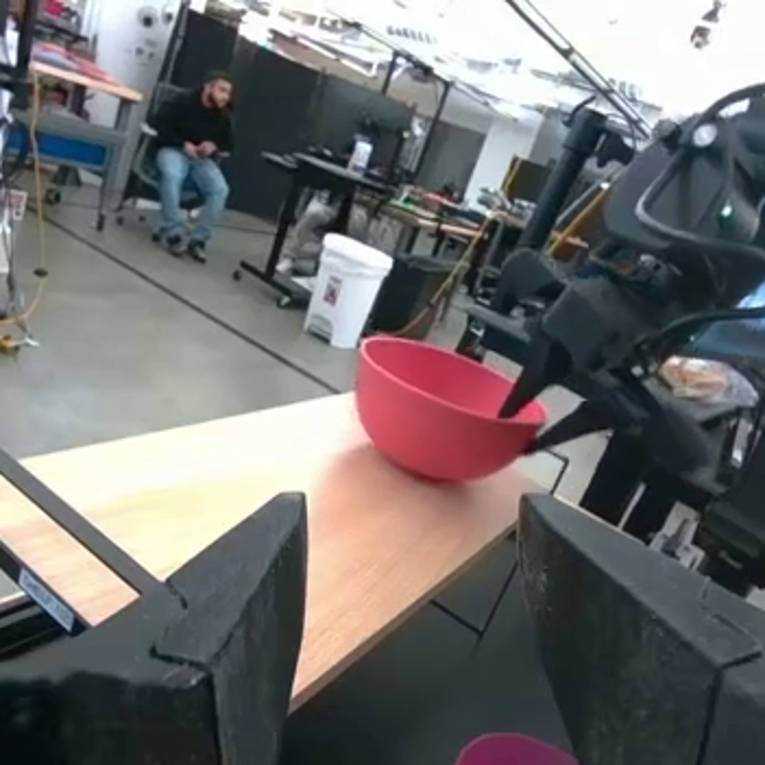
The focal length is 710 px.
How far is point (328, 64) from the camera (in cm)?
499.5
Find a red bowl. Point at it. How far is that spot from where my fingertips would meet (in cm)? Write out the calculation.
Where the fingertips would meet: pixel (416, 522), depth ≈ 11.0 cm
Red bowl: pixel (410, 423), depth ≈ 49.1 cm
Ahead = object depth - fingertip depth = 49.1 - 11.0 = 38.1 cm
Right of the fingertips ≈ 3.2 cm
Down from the fingertips ≈ -0.2 cm
Distance = sqrt(ahead^2 + right^2 + down^2) = sqrt(38.1^2 + 3.2^2 + (-0.2)^2) = 38.2 cm
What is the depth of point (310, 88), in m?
4.964
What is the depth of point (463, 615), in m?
0.639
